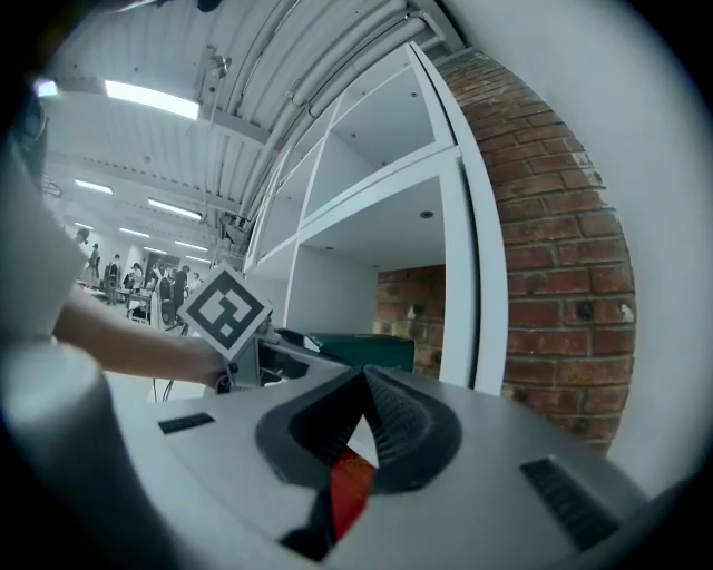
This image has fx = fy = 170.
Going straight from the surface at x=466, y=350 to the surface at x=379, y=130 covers 49.8 cm.
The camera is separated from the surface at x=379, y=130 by 33.9 cm.
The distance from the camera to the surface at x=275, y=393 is 6.4 cm.
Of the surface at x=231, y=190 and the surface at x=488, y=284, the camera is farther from the surface at x=231, y=190.
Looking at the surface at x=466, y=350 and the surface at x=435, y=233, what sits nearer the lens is the surface at x=466, y=350.
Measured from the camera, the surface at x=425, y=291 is 42.6 cm away.
